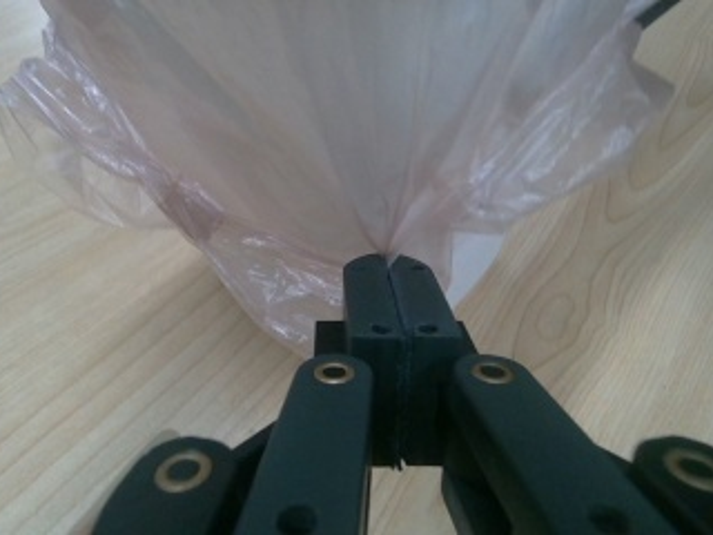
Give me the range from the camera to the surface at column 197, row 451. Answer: 5.9 centimeters
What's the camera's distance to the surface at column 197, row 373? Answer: 18.4 centimeters
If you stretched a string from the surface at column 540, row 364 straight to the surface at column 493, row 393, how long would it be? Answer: 13.2 centimeters
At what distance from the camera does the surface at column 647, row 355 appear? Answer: 19.3 centimeters
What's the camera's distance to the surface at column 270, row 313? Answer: 17.7 centimeters
